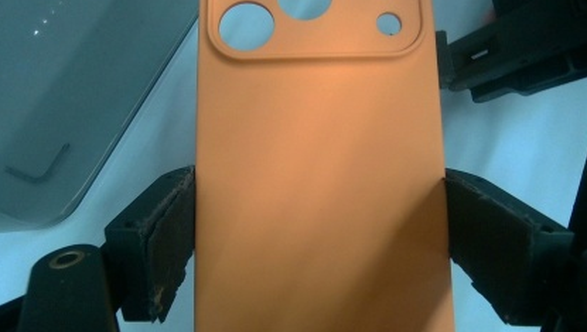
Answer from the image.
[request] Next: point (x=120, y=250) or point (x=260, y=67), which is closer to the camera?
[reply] Point (x=120, y=250)
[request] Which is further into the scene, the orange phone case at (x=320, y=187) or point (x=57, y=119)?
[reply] Point (x=57, y=119)
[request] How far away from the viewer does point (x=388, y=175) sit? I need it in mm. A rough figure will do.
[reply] 82 mm
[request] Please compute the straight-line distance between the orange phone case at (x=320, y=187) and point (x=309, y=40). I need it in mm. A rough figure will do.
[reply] 40 mm
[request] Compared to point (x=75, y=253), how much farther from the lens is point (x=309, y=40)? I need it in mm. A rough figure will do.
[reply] 23 mm
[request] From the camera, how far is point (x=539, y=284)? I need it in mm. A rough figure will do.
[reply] 59 mm
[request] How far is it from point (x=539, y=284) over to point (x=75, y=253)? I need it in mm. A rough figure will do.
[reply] 90 mm
